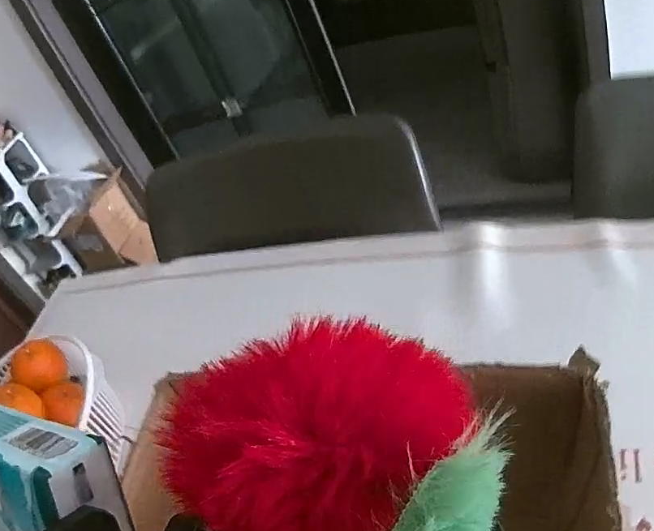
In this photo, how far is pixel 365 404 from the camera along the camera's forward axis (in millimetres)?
85

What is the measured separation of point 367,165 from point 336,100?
3.252ft

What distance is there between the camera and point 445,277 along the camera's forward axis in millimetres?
467

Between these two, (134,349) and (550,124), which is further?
(550,124)

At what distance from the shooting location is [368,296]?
19.07 inches

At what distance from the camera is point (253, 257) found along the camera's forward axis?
59.2 cm

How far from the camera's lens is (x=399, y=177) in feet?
1.68

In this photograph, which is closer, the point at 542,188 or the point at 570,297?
the point at 570,297

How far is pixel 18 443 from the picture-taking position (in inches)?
4.54

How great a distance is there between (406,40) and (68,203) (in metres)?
2.27

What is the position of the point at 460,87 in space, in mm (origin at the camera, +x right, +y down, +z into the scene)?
(628, -870, 2240)

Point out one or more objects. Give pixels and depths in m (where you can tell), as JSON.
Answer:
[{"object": "cardboard box", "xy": [566, 478]}, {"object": "tissue pack", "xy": [23, 478], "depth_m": 0.103}]

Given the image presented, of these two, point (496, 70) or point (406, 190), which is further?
point (496, 70)

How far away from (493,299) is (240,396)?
0.37 meters

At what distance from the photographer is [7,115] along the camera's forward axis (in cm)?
153.6

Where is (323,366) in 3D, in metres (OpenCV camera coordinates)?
(-0.001, 0.019, 0.093)

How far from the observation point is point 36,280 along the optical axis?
1885 millimetres

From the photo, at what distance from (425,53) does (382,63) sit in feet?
0.84
